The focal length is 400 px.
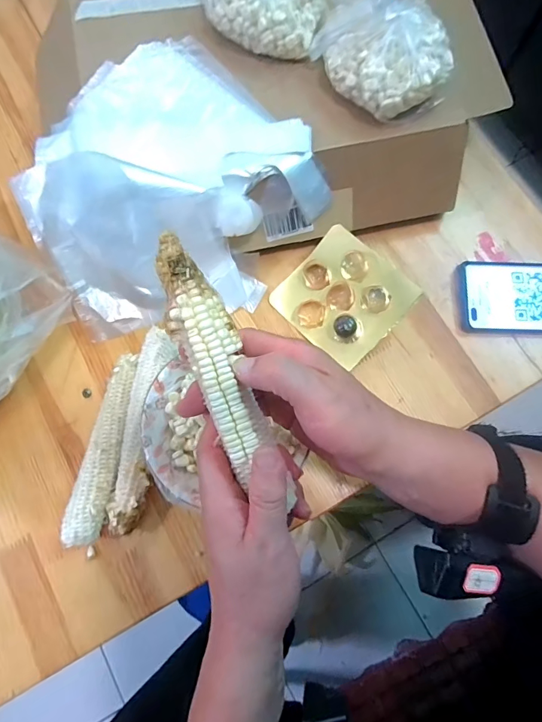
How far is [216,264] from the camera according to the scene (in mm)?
407

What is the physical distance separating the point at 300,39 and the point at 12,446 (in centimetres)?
48.7

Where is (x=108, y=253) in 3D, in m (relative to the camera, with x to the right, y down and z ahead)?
(-0.158, -0.105, 0.394)

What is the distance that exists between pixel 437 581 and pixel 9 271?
1.384ft

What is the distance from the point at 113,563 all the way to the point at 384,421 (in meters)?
0.296

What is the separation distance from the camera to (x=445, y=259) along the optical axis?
1.465 ft

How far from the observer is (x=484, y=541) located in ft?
0.890

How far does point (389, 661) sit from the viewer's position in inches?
18.31

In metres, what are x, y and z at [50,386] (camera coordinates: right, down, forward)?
(-0.232, 0.027, 0.425)

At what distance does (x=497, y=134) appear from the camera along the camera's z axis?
108.8cm

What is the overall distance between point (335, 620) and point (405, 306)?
2.446 feet

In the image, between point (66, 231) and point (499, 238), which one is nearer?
point (66, 231)

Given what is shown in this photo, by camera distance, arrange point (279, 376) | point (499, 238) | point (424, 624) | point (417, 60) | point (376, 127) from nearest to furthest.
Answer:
point (279, 376) → point (417, 60) → point (376, 127) → point (499, 238) → point (424, 624)

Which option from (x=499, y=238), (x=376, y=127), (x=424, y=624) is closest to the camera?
(x=376, y=127)

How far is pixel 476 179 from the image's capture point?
464 millimetres

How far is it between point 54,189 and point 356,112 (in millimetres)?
284

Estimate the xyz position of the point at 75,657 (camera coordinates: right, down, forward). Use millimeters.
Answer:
(-179, 272, 370)

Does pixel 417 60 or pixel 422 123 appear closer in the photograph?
pixel 417 60

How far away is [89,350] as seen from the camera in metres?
0.424

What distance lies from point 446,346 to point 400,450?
0.204 metres

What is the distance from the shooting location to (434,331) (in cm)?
42.5

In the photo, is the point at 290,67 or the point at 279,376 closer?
the point at 279,376

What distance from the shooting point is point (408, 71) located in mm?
347
